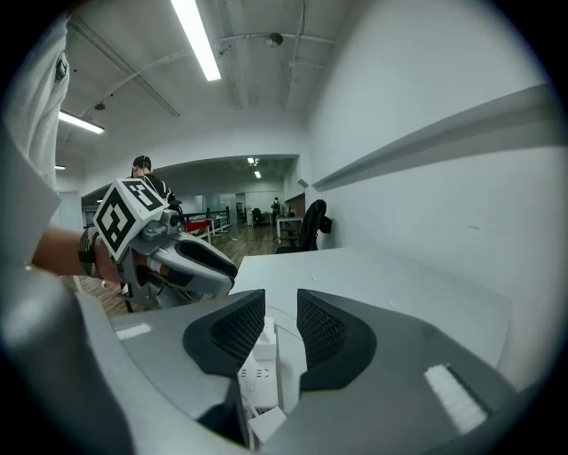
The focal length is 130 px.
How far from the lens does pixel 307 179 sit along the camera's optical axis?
2.524 meters

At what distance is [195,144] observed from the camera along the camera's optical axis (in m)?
2.228

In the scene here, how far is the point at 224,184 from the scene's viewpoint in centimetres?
480.4

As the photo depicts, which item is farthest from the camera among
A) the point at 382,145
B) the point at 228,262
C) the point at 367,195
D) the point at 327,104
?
the point at 327,104

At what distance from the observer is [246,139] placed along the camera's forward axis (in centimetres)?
234.9

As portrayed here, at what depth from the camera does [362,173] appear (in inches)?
47.85

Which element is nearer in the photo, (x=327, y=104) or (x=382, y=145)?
(x=382, y=145)

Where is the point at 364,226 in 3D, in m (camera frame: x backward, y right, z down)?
(-1.263, 0.815, 0.015)

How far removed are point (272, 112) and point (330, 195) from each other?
2161mm

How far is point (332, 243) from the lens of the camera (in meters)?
2.060

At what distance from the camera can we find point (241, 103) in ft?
6.703

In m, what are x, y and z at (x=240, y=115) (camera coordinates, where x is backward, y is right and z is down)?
(-2.256, -0.960, -2.285)

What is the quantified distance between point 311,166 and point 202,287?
257.4 centimetres

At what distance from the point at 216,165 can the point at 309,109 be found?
160.18 inches

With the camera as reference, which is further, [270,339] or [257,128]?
[257,128]

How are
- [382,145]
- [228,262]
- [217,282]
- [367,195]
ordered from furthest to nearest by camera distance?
[367,195] → [382,145] → [228,262] → [217,282]

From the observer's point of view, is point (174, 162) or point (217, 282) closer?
point (217, 282)

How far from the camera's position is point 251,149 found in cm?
239.4

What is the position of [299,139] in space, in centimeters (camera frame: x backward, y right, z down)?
(-246.4, 28.4, -174.6)

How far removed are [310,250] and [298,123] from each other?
2560 mm

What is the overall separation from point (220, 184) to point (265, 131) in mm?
3246

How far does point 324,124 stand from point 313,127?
505 millimetres

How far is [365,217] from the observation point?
124.4 centimetres
